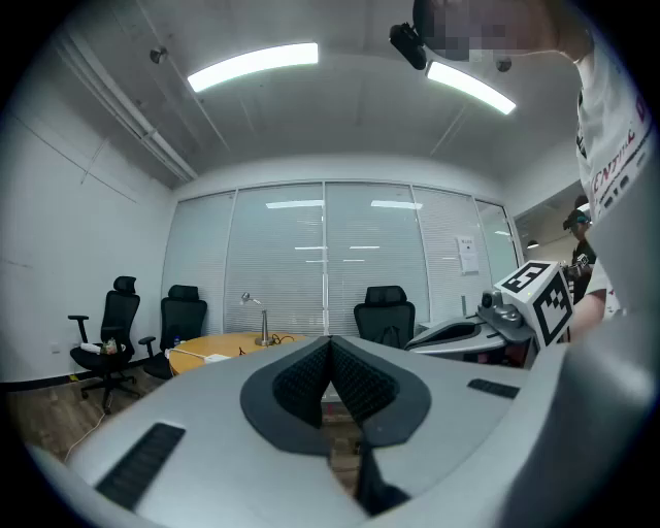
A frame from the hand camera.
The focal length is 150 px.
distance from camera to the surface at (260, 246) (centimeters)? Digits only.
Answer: 156
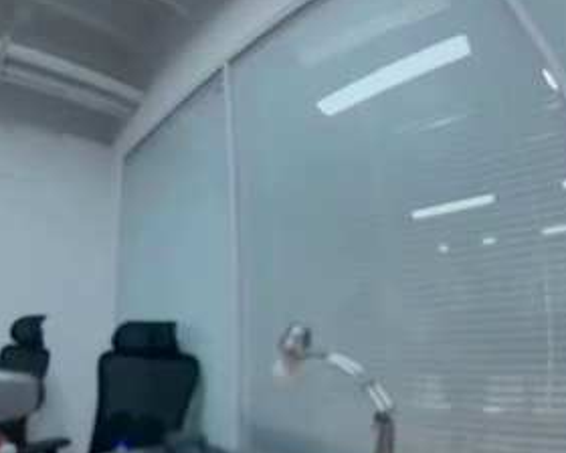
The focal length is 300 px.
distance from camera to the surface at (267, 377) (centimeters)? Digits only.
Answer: 95
